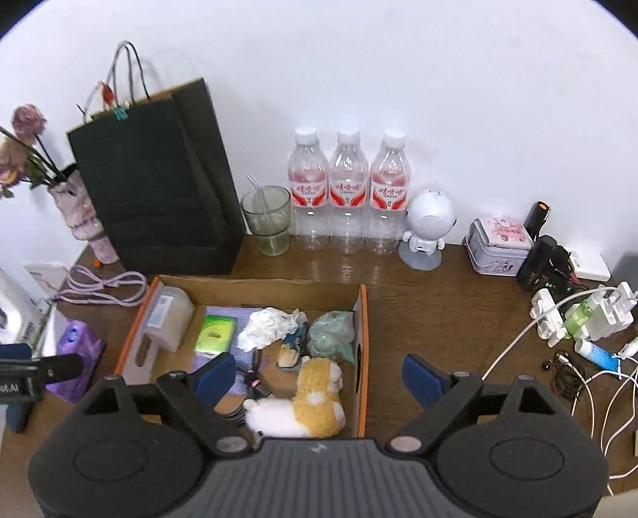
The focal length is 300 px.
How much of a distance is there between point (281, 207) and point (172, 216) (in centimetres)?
18.2

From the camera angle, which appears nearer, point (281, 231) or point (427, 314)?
point (427, 314)

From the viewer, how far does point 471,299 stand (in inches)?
18.39

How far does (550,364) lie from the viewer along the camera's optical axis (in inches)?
14.52

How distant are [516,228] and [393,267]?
25.5 cm

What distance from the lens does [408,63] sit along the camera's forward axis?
0.306 meters

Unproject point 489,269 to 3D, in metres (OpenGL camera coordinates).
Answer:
(0.313, 0.031, -0.486)

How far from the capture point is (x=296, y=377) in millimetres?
392

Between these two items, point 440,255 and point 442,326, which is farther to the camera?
point 440,255

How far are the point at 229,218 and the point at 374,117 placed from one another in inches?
11.68

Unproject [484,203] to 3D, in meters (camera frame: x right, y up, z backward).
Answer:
(0.300, 0.153, -0.469)

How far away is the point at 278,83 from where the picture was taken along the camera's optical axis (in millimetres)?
352

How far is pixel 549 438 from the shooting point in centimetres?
4.7

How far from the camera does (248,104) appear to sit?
1.250ft

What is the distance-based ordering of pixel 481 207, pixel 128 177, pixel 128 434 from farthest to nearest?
pixel 481 207 > pixel 128 177 > pixel 128 434

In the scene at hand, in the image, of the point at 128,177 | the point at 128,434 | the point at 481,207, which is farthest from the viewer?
the point at 481,207

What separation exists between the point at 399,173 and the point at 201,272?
38.5 centimetres

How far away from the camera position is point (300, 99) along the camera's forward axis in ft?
1.218

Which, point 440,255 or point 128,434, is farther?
point 440,255

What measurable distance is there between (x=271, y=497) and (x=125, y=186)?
0.501 metres

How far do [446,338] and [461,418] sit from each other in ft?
1.286

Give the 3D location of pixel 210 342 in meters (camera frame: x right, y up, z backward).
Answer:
(-0.160, -0.081, -0.404)

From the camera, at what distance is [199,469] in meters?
0.045
